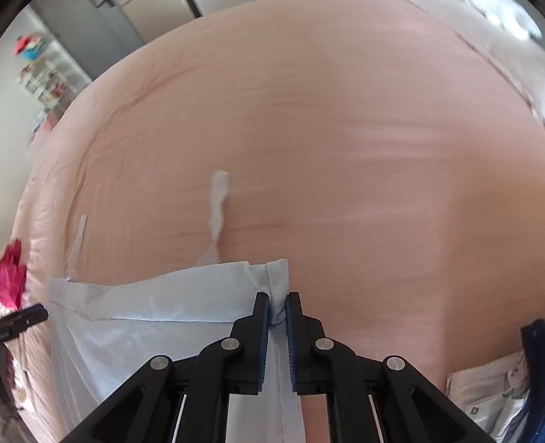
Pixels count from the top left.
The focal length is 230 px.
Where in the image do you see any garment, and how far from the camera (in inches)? (160, 315), 5.3 in
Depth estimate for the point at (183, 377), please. The depth is 2.2 in.
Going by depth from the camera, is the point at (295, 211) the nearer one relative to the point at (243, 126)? Yep
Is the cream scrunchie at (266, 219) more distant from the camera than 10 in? I don't see any cream scrunchie in this image.
